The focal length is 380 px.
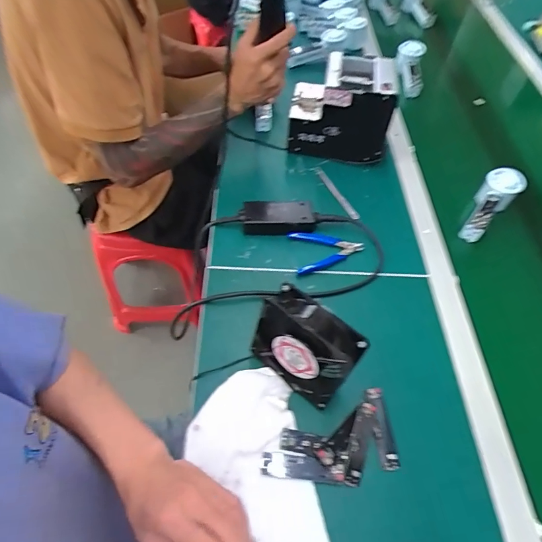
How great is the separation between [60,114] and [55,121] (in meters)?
0.122

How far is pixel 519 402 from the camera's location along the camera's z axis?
0.694 m

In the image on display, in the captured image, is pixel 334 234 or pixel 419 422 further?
pixel 334 234

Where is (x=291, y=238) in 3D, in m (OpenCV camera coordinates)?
(0.033, -0.054, 0.629)

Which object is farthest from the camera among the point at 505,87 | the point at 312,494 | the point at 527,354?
the point at 505,87

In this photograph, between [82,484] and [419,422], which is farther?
[419,422]

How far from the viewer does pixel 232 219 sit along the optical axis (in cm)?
63.2

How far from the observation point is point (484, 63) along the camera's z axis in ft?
4.219

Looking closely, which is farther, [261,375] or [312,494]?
[261,375]

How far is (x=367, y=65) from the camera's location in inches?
28.04

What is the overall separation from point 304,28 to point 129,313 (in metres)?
1.022

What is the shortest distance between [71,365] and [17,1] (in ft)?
1.620

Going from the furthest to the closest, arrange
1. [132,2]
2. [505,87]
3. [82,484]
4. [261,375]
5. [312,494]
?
[505,87], [132,2], [261,375], [312,494], [82,484]

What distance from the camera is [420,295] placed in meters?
0.580

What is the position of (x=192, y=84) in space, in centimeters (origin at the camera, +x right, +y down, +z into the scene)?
(-20.0, -47.8, 97.4)

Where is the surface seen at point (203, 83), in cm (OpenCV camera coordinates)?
(-17.0, -47.5, 96.5)

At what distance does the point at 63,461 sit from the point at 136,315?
936 mm

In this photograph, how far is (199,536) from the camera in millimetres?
334

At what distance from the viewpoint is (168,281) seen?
145.8 centimetres

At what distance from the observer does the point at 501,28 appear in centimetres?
121.3

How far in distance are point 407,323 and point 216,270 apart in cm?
29.8

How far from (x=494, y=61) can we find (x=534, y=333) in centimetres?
99.7

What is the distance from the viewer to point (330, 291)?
22.51 inches
